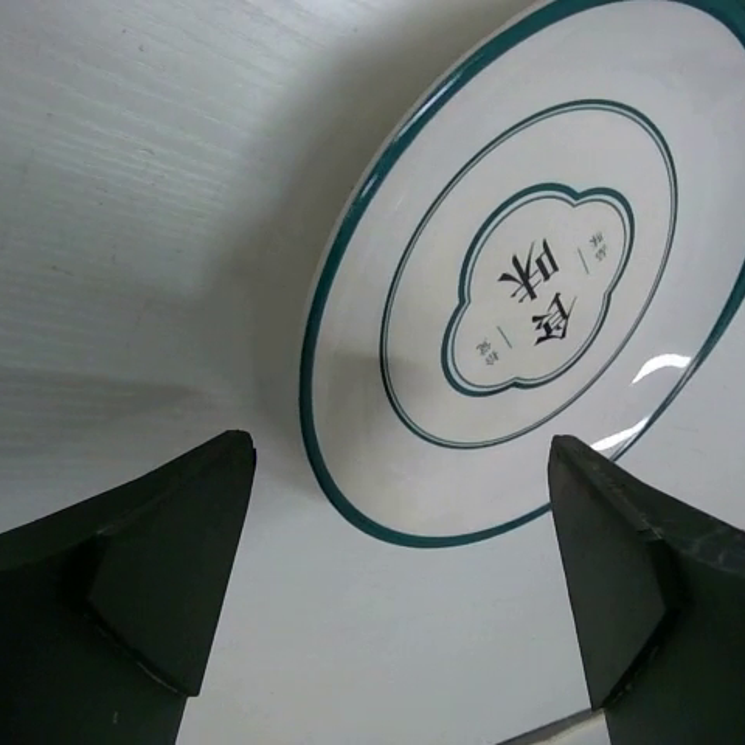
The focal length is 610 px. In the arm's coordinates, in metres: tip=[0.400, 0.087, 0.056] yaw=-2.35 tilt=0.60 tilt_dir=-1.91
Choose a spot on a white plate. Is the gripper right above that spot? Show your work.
White plate: at (547, 249)
Spot straight below the gripper: (354, 396)
Offset right in the image ≈ 0.068 m
Offset up in the image ≈ 0.025 m
Image right, in the arm's axes = (cos(yaw), sin(yaw)) = (cos(-2.35), sin(-2.35)) = (-0.703, -0.711)
Image up, in the arm's axes = (-sin(yaw), cos(yaw)) = (0.711, -0.703)
Move = offset right * image right + offset up * image up = 0.068 * (-0.703, -0.711) + 0.025 * (0.711, -0.703) = (-0.030, -0.066) m
Goal = tip + move = (0.400, 0.087) + (-0.030, -0.066) = (0.370, 0.021) m
Length of the move = sqrt((-0.030)^2 + (-0.066)^2) = 0.072 m
Lined up (within 0.02 m)? 0.072 >= 0.02, so no
